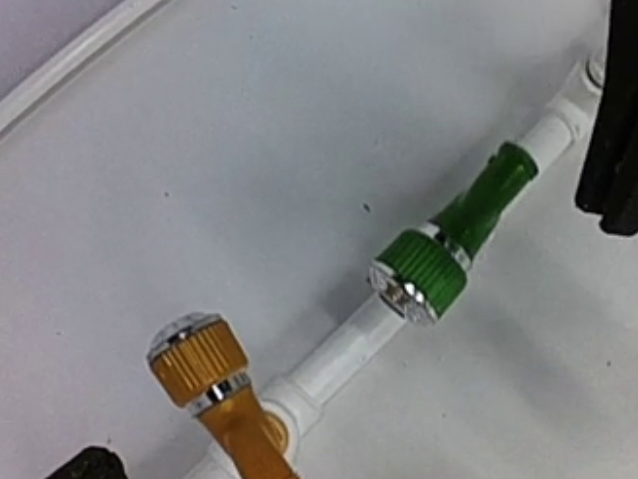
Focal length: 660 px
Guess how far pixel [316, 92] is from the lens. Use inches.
20.2 inches
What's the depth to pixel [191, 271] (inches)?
18.1 inches
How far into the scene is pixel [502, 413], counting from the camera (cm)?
35.5 centimetres
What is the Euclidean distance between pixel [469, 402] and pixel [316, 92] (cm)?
27.1 centimetres
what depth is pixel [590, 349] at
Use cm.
35.7 centimetres
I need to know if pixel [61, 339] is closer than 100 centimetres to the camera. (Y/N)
Y
